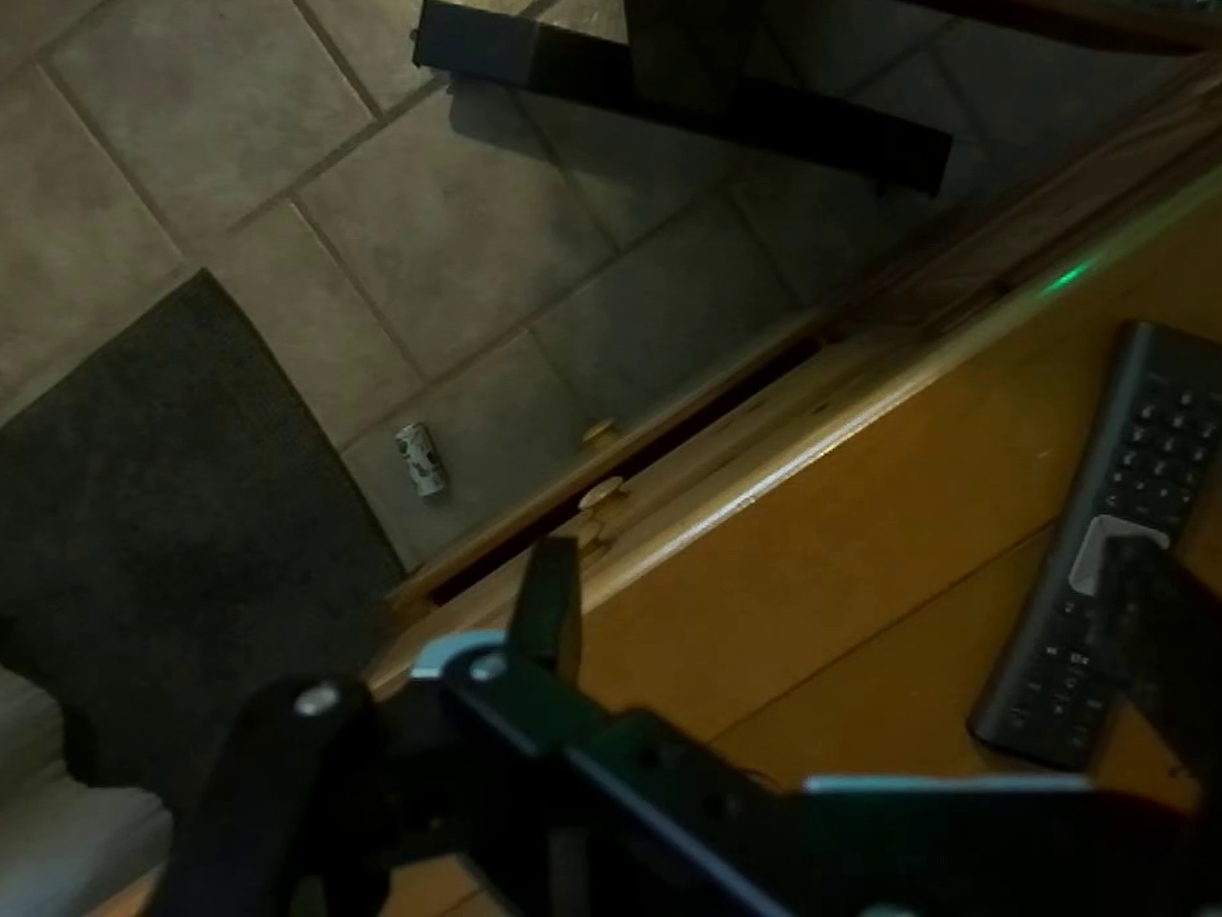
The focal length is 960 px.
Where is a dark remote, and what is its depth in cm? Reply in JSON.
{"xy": [1175, 374], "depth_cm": 39.0}
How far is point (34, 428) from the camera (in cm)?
127.2
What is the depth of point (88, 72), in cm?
119.6
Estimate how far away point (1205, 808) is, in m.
0.083
